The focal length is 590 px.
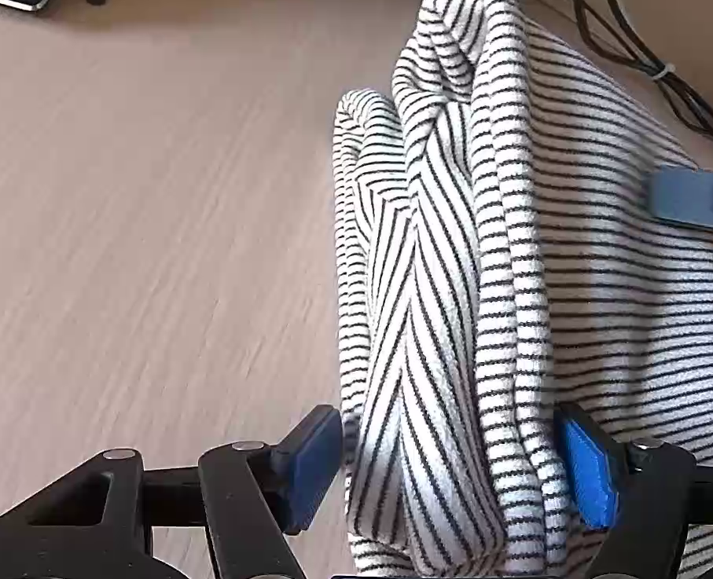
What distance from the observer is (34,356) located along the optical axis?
0.14 meters

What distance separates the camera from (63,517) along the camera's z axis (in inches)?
2.96

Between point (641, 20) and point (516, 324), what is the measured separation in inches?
15.11

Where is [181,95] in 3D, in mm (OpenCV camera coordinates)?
(-69, -74, 212)

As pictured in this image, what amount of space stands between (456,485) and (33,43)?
21.9 centimetres

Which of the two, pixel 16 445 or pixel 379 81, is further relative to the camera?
pixel 379 81

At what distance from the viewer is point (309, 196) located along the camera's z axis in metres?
0.21

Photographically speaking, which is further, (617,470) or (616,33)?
(616,33)

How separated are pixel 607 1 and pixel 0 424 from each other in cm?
44.3

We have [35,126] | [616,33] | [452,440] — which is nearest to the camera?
[452,440]

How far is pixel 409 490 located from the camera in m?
0.12

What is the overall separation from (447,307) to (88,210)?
0.386 ft

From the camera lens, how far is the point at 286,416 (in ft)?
0.53

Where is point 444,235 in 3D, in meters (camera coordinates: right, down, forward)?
(0.019, -0.012, 0.128)

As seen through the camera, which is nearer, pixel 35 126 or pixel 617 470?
pixel 617 470

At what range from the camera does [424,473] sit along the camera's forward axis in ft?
0.39

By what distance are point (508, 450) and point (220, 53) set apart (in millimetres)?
200

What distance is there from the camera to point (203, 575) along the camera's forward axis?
12.6cm

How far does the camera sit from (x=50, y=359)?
5.64 inches

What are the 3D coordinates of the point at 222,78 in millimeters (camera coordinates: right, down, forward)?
(-57, -85, 225)

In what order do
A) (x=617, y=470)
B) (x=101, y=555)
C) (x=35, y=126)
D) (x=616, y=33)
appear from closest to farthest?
(x=101, y=555)
(x=617, y=470)
(x=35, y=126)
(x=616, y=33)

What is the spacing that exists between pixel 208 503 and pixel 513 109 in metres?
0.10

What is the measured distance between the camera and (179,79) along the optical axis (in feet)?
0.71
